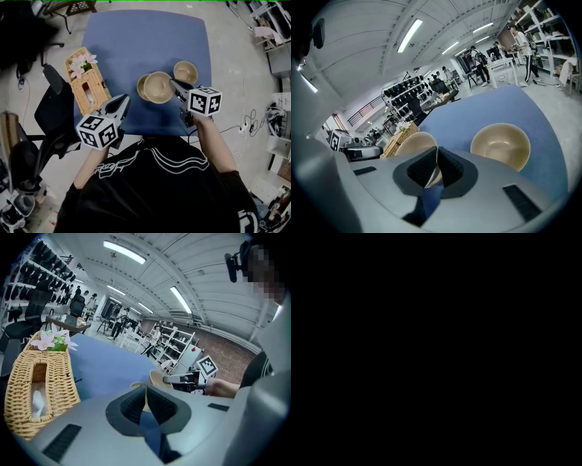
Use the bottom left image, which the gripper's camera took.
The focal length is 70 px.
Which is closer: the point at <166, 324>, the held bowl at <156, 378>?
the held bowl at <156, 378>

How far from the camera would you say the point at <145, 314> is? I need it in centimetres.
506.5 cm

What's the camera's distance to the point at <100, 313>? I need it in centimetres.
456.2 cm

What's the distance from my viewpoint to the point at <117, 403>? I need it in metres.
0.062 m

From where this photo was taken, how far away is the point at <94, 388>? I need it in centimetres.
18.2 cm

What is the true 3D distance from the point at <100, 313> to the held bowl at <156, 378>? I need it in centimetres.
641.3 cm

